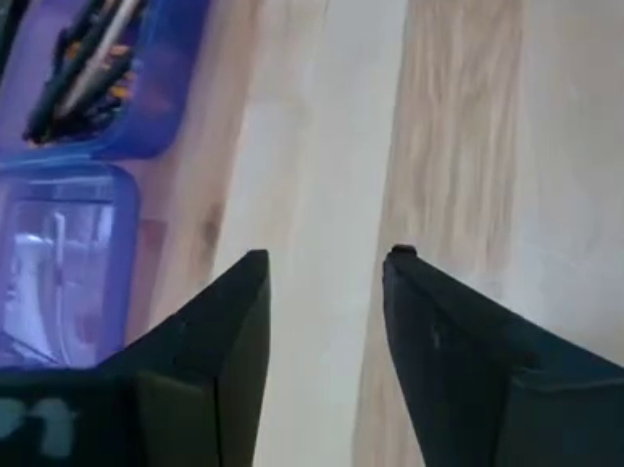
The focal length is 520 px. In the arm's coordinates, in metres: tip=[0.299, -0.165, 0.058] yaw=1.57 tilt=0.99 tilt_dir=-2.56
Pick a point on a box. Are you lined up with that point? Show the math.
Box: pixel (86, 49)
Where the gripper would land if it went straight down: (467, 317)
Error right in the image ≈ -0.212 m
Error up in the image ≈ 0.192 m
Image right, in the arm's axes = (cos(yaw), sin(yaw)) = (cos(1.57), sin(1.57)) = (0.001, 1.000)
Image up, in the arm's axes = (-sin(yaw), cos(yaw)) = (-1.000, 0.001)
Move = error right * image right + error up * image up = -0.212 * (0.001, 1.000) + 0.192 * (-1.000, 0.001) = (-0.192, -0.212) m
Target = tip + move = (0.299, -0.165) + (-0.192, -0.212) = (0.107, -0.377) m
Distance to move = sqrt((-0.192)^2 + (-0.212)^2) = 0.286 m
Lined up (within 0.02 m)? 0.286 >= 0.02, so no
